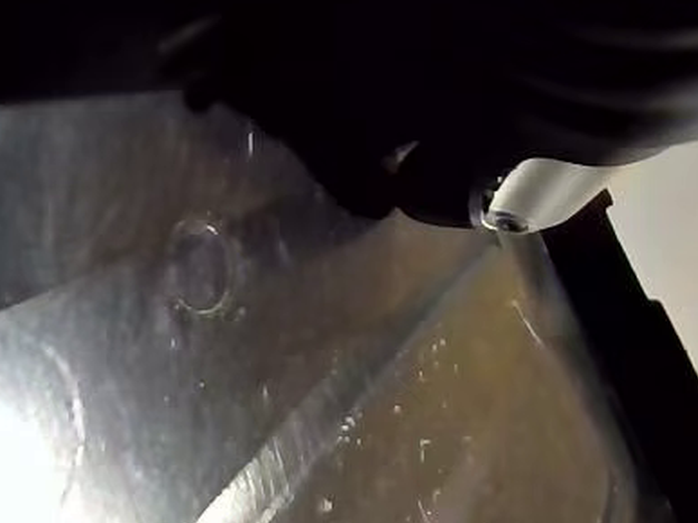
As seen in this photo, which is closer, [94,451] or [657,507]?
[94,451]

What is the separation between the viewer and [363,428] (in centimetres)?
11.3

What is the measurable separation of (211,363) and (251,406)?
1.1 centimetres

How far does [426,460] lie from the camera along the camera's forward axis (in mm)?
127

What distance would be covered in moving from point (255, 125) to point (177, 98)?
16 millimetres

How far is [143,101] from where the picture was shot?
0.084 metres

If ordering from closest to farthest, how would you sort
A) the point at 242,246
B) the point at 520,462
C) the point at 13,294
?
1. the point at 13,294
2. the point at 242,246
3. the point at 520,462

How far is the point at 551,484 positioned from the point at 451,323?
5.9cm

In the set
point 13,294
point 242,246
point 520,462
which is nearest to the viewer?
point 13,294

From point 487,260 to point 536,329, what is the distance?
28mm

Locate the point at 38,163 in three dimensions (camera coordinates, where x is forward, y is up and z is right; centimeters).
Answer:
(7.2, 1.4, -4.4)

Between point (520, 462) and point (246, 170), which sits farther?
point (520, 462)

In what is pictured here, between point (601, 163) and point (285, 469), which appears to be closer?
point (601, 163)

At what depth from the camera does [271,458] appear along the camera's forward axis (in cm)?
9.7

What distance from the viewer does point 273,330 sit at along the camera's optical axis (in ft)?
0.329

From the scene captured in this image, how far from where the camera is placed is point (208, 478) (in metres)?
0.089

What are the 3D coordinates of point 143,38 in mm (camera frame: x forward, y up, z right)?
(82, 35, -33)

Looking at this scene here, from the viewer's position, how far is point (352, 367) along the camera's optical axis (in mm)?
113

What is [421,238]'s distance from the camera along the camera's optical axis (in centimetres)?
13.5

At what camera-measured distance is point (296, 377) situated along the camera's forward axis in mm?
103

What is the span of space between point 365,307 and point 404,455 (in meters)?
0.033

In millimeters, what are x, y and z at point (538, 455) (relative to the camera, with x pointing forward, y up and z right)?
(159, -52, 50)

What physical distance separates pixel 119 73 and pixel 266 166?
1.23 inches
